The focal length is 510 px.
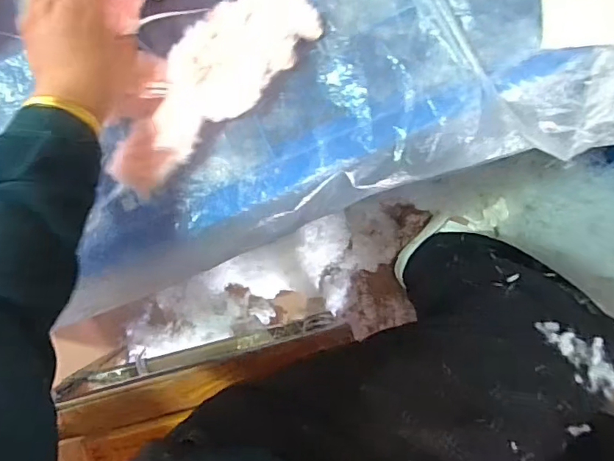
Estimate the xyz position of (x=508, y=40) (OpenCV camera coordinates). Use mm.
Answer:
(180, -174, 477)

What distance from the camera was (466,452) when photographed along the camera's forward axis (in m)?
0.44

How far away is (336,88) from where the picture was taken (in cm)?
46.7

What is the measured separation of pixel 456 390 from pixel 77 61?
407mm

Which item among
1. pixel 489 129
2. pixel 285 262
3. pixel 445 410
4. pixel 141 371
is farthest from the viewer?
pixel 285 262

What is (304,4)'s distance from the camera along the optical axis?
44.7 cm

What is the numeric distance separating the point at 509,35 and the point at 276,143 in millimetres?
233

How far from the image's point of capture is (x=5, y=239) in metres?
0.32

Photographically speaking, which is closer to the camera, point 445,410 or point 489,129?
point 445,410

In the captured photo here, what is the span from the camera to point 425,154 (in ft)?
1.56

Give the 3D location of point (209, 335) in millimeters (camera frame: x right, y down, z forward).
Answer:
(-174, 182, 880)

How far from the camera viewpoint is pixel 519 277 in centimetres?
53.7

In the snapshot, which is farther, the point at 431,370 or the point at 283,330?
the point at 283,330

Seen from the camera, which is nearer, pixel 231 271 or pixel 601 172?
pixel 601 172

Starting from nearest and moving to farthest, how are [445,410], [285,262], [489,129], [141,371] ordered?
[445,410], [489,129], [141,371], [285,262]

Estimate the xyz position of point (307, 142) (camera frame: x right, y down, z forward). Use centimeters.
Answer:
(-0.1, -8.2, 46.4)

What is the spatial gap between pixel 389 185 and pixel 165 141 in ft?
0.69

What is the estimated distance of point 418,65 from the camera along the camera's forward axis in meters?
0.48

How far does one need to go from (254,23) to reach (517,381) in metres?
0.38

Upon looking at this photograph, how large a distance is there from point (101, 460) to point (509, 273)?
48.1 centimetres

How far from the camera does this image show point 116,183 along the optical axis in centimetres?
45.5

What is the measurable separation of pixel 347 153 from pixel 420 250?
42.4cm

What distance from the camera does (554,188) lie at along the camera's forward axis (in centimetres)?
78.9
